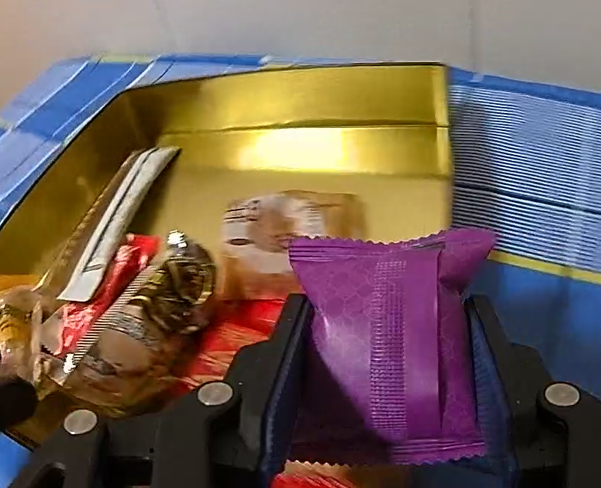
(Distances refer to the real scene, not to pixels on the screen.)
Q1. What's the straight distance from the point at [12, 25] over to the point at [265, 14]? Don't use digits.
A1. Sixty-six centimetres.

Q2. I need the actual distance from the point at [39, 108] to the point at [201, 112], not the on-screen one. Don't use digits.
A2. Thirty-five centimetres.

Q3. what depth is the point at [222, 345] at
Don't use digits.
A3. Twenty-one centimetres.

